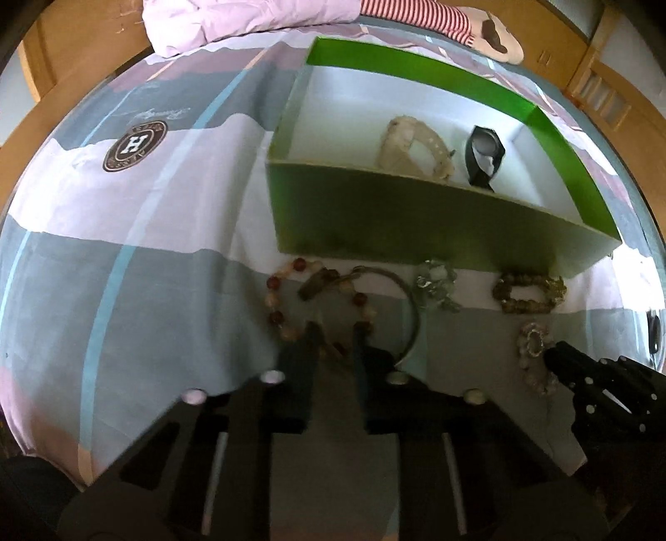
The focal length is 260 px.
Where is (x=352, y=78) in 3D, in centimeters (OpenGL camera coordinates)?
(2.0, 19.0, -21.2)

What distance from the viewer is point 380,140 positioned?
0.206m

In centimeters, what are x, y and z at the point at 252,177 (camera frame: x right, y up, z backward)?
(-5.8, 6.2, -16.9)

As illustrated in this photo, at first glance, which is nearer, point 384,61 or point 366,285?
point 366,285

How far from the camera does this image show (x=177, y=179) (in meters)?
0.167

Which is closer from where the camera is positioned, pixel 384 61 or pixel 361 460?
pixel 361 460

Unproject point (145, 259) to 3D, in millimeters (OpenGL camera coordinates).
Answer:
(-123, 3, -136)

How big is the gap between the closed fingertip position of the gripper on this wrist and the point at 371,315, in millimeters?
24

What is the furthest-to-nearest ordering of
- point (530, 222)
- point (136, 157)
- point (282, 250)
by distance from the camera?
point (136, 157) → point (282, 250) → point (530, 222)

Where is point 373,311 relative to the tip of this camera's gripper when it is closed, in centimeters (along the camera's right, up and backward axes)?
(2.2, 0.8, -0.9)

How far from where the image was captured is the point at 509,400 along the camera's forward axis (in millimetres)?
121

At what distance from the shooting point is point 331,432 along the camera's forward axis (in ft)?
0.355

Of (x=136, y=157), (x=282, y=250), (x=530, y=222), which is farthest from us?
(x=136, y=157)

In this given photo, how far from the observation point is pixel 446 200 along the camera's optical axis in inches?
3.84

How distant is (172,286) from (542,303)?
0.265m

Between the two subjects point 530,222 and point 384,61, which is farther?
point 384,61

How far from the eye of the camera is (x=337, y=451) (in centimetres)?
10.4

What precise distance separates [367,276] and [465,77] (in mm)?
242

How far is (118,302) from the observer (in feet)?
0.397

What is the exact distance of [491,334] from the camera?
14.0cm

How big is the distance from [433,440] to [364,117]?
0.841 feet

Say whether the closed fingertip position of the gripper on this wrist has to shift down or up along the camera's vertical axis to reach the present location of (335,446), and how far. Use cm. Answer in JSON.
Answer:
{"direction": "down", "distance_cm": 5.7}

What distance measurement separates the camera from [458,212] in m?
0.104

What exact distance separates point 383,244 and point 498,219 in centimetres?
6.2

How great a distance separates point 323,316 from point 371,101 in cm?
23.0

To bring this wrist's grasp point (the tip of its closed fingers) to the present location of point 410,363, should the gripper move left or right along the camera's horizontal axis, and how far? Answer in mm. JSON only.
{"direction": "right", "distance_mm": 43}

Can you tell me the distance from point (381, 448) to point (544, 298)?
171 millimetres
